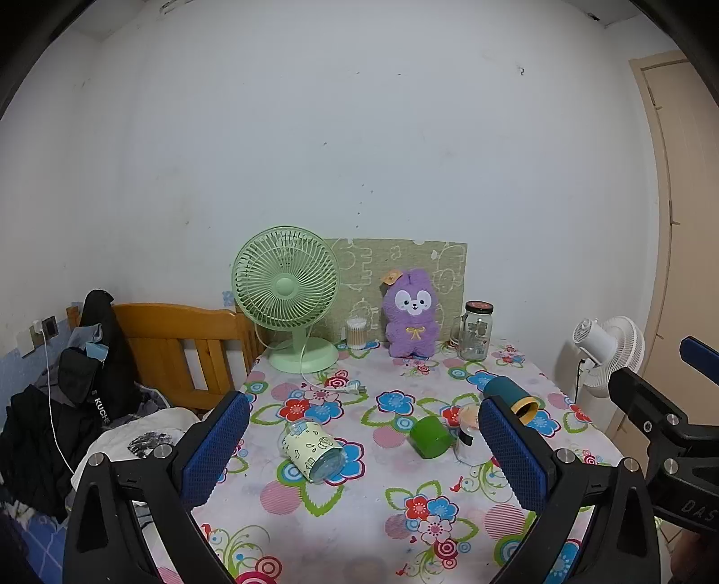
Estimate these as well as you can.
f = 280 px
I'd like the distance from the camera to pixel (277, 164). -> 62.1 cm
What is the depth value of pixel (156, 407)? -> 72.3 cm
In this picture, how far from the camera is pixel (507, 414)? -> 8.9 cm
What distance separates pixel (535, 157) from the camera? -> 62.4 cm
What's the camera depth reading for pixel (472, 452)? -> 34.2 cm
Which object has the greater depth, pixel (187, 207) or pixel (433, 488)? -> pixel (187, 207)
